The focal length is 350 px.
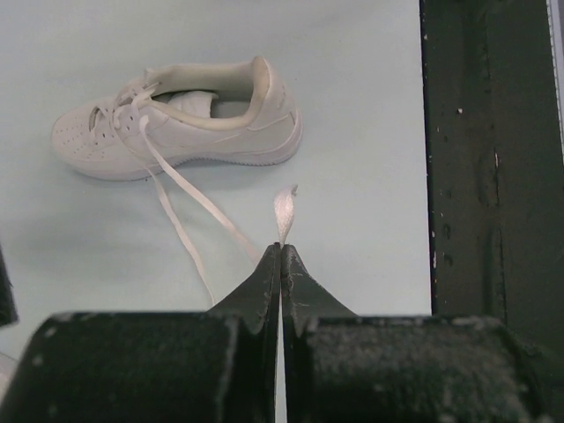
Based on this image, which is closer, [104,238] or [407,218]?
[407,218]

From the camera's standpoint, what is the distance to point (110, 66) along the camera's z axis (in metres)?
0.436

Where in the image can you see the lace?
[284, 210]

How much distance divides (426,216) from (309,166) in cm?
12.9

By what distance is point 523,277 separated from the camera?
31.3 cm

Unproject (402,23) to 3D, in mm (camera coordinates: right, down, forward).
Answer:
(129, -210, 376)

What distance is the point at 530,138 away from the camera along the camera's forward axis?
32.9cm

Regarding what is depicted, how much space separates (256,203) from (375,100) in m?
0.169

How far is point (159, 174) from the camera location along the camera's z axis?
39.9cm

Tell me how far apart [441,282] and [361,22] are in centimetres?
29.4

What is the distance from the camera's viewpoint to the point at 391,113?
0.362 meters

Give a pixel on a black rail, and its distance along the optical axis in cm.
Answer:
(485, 176), 33.2 cm

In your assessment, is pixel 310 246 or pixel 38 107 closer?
pixel 310 246

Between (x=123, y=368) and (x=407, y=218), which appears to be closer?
(x=123, y=368)

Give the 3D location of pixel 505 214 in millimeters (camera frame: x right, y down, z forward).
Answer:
(209, 0, 324)

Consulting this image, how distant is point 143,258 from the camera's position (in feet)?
1.266

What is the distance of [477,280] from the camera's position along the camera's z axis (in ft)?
1.050

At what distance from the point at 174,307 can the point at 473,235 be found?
31.3 cm

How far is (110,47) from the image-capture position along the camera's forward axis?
0.441 m
